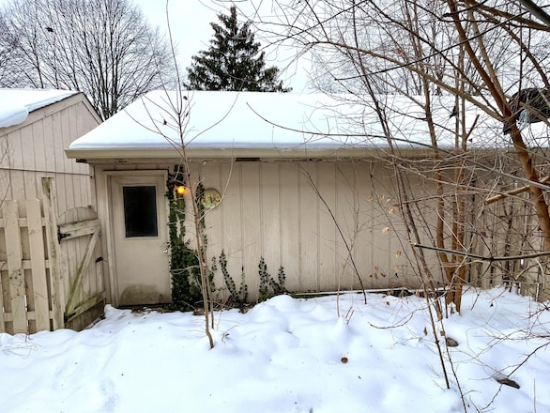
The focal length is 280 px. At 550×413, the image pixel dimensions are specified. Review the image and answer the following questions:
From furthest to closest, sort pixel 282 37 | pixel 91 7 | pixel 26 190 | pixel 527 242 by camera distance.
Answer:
pixel 91 7
pixel 26 190
pixel 527 242
pixel 282 37

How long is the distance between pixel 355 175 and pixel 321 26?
7.50 feet

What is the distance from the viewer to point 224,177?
400 cm

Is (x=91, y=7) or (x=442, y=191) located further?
(x=91, y=7)

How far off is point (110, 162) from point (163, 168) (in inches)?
26.9

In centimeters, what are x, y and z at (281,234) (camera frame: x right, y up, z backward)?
(9, -41, -412)

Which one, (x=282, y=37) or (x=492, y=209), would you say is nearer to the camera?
(x=282, y=37)

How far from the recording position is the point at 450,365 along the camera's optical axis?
7.49ft

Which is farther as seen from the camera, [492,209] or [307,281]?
[307,281]

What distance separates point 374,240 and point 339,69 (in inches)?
97.2

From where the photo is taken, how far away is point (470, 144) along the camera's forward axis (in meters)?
2.70

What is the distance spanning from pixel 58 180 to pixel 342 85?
6.77m

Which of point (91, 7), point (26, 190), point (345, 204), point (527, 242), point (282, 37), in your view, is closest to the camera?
point (282, 37)

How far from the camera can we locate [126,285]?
4.06m

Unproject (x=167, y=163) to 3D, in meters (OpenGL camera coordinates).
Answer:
(-1.47, 0.58, -3.92)

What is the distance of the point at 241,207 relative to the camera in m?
4.05

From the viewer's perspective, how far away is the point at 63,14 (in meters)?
13.1

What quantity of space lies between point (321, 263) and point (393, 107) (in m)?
2.32

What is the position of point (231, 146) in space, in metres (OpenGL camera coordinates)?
(-0.53, 0.72, -3.46)

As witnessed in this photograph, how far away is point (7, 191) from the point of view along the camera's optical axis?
4.93 metres

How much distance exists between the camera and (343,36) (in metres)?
2.56

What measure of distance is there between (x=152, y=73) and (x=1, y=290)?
1310cm

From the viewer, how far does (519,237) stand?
2859 mm
